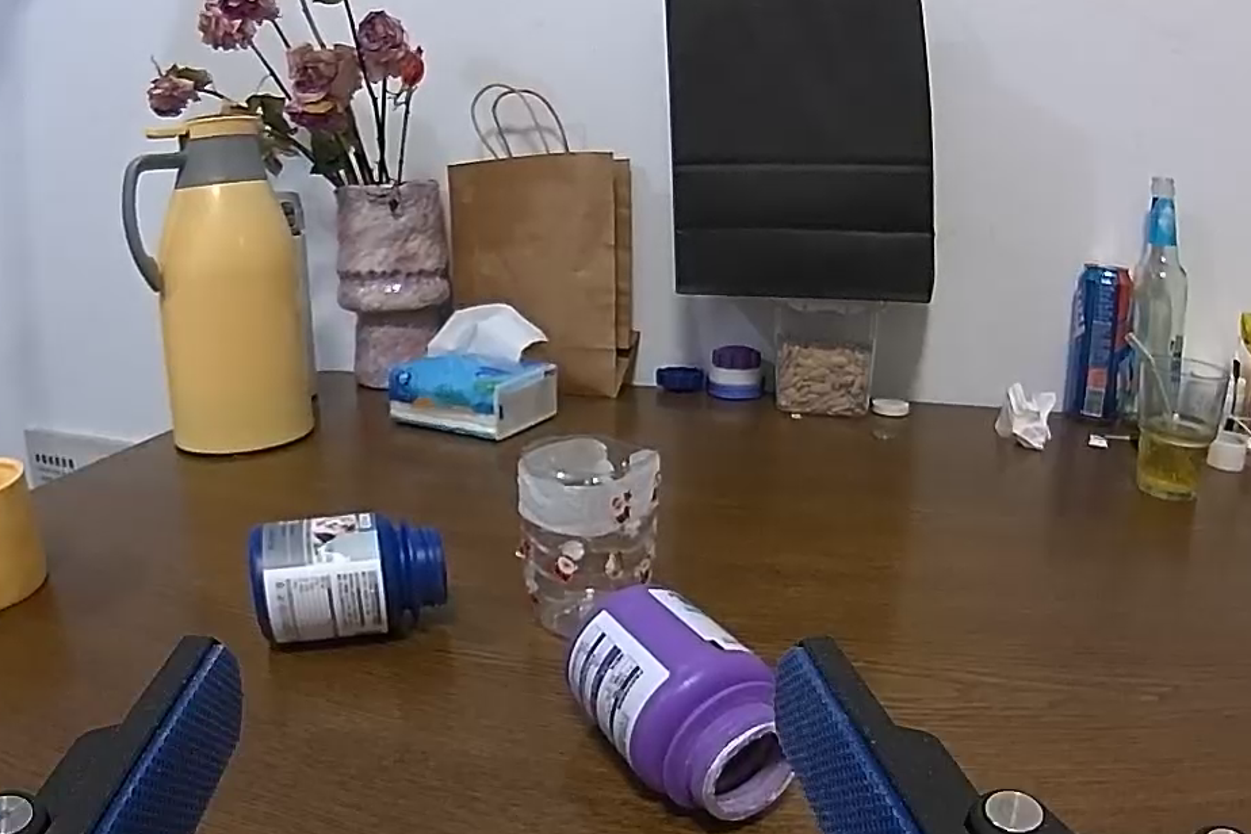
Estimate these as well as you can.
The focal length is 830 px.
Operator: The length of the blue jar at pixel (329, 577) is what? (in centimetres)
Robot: Measured end to end, the blue jar at pixel (329, 577) is approximately 9.7 cm.
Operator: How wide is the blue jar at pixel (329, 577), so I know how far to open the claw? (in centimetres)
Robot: The width across the blue jar at pixel (329, 577) works out to 6.2 cm.
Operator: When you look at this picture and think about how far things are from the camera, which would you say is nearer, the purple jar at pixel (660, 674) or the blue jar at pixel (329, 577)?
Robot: Between the purple jar at pixel (660, 674) and the blue jar at pixel (329, 577), the one closer to the camera is the purple jar.
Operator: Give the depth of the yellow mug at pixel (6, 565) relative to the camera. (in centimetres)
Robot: The camera is separated from the yellow mug at pixel (6, 565) by 44.3 cm.
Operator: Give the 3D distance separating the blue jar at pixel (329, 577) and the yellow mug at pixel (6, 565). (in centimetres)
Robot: The 3D distance between the blue jar at pixel (329, 577) and the yellow mug at pixel (6, 565) comes to 23.1 cm.
